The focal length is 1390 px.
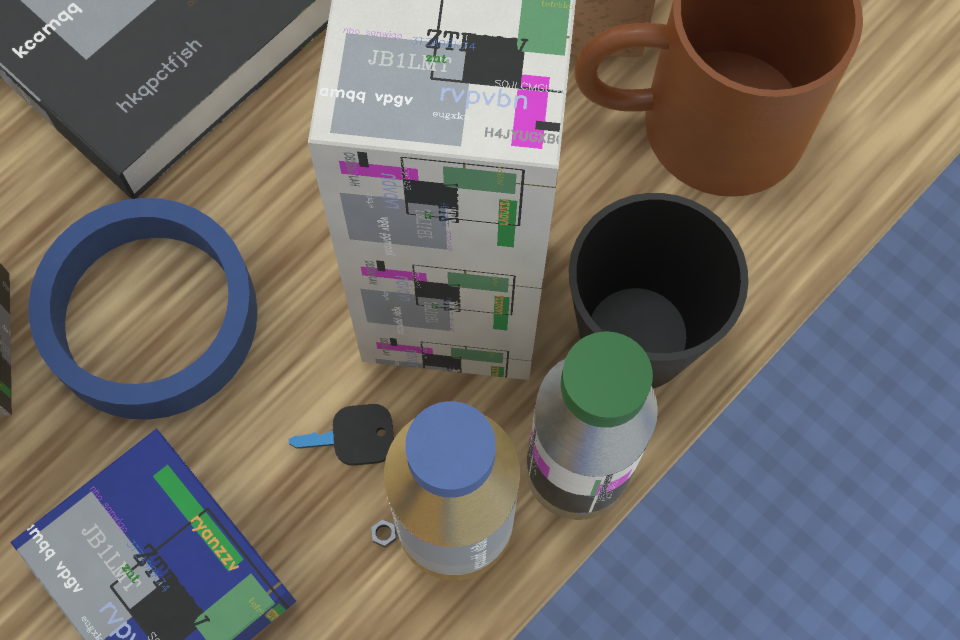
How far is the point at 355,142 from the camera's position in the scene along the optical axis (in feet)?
1.335

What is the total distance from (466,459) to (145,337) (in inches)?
8.46

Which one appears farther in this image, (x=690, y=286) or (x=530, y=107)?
(x=690, y=286)

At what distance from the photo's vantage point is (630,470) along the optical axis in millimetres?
526

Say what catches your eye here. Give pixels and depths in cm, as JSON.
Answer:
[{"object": "nut", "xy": [387, 541], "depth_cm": 58.1}]

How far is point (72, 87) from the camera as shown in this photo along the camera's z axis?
623mm

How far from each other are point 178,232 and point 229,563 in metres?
0.154

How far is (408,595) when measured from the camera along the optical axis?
57.9cm

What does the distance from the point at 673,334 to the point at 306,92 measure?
0.206m

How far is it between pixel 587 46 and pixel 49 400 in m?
0.277

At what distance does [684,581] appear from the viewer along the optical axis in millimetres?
1289

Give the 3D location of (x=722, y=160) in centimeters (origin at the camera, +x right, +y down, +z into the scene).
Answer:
(10.6, -6.9, 60.6)

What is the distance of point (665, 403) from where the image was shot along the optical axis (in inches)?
23.89

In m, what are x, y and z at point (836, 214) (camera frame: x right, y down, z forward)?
(0.163, -0.048, 0.636)

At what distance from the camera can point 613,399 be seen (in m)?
0.462

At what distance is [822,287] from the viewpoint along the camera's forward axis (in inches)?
24.60

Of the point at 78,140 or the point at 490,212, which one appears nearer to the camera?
the point at 490,212

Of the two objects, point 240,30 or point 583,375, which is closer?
point 583,375
